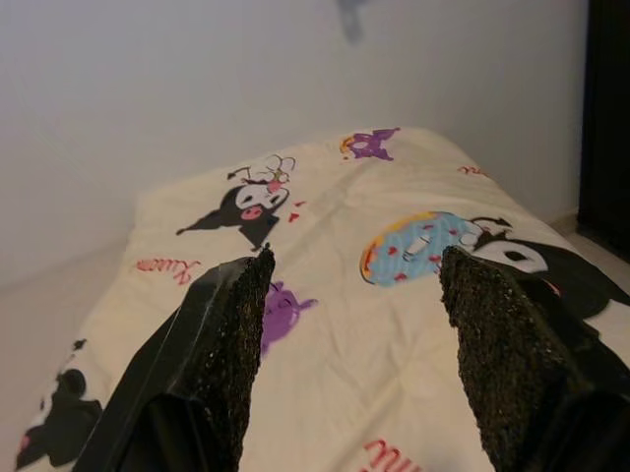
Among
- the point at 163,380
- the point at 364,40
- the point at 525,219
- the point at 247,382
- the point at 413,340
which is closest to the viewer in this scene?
the point at 163,380

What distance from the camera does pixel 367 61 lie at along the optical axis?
795 mm

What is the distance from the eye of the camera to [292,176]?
0.74 metres

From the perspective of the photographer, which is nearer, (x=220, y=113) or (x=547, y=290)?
(x=547, y=290)

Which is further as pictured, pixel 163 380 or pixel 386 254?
pixel 386 254

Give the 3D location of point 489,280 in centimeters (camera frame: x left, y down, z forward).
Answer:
(-3.6, 1.0, 8.3)

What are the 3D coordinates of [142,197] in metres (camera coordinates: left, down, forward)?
(0.362, -0.073, 0.842)

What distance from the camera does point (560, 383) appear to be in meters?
0.06

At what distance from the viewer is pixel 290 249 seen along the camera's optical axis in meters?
0.56

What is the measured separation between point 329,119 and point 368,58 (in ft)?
0.46

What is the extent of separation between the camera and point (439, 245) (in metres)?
0.47

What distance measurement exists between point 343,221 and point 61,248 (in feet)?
2.16

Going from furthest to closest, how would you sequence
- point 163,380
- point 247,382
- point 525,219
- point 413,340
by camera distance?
point 525,219
point 413,340
point 247,382
point 163,380

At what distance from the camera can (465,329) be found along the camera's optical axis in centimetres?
9.5

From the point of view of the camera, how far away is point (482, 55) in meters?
0.82

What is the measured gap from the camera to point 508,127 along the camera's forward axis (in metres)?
0.90

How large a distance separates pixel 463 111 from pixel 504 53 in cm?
13.6

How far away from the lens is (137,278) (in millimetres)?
634

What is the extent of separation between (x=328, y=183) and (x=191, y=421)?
0.64m

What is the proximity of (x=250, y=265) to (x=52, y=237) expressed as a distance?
934 mm

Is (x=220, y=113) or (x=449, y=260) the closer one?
(x=449, y=260)

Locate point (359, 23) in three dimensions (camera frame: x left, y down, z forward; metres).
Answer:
(-0.085, -0.399, 0.766)
